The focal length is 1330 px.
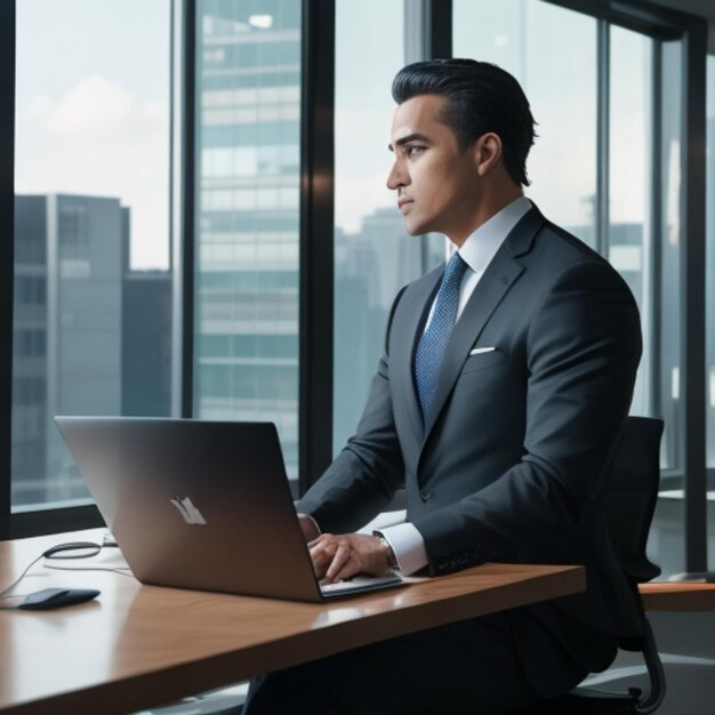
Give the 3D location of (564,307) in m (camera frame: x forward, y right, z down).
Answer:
(2.02, 0.31, -0.08)

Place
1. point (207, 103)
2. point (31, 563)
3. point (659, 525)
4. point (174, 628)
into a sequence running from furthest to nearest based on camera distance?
1. point (659, 525)
2. point (207, 103)
3. point (31, 563)
4. point (174, 628)

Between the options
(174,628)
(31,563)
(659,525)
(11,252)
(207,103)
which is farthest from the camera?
(659,525)

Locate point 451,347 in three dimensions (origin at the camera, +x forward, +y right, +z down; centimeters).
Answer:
(213, 15, -2)

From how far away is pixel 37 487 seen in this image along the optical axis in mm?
3594

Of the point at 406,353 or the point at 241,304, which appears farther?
the point at 241,304

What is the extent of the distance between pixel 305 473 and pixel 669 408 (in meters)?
2.40

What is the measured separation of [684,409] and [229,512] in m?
4.71

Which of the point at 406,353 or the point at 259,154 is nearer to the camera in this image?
the point at 406,353

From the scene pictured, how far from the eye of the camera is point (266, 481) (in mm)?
1562

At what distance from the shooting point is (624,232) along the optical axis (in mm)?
6020

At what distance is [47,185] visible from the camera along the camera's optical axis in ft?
11.7

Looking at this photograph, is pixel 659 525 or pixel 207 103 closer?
pixel 207 103

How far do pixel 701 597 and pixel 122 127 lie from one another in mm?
2169

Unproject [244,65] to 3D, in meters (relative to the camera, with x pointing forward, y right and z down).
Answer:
(4.15, -0.35, -0.91)

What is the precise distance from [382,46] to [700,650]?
2319 mm

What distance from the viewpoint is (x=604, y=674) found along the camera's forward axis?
304 centimetres

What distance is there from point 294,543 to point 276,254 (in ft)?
9.20

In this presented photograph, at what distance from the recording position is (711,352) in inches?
258

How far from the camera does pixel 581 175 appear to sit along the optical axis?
575 cm

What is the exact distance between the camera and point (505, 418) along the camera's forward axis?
207 cm

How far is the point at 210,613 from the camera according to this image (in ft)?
5.16

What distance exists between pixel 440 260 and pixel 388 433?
8.34 feet
